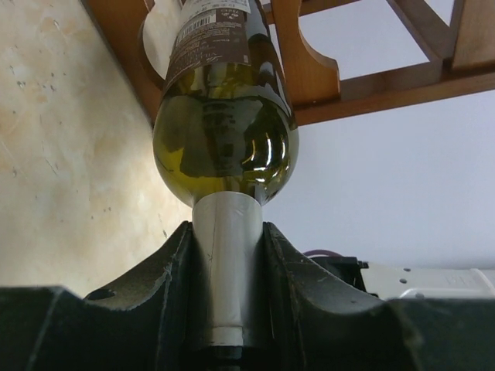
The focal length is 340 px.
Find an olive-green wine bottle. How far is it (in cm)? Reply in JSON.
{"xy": [224, 133], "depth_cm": 13.6}
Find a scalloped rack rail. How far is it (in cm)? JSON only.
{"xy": [475, 65], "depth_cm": 22.1}
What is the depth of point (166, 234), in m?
0.279
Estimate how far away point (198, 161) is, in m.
0.137
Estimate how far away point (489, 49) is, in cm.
21.3
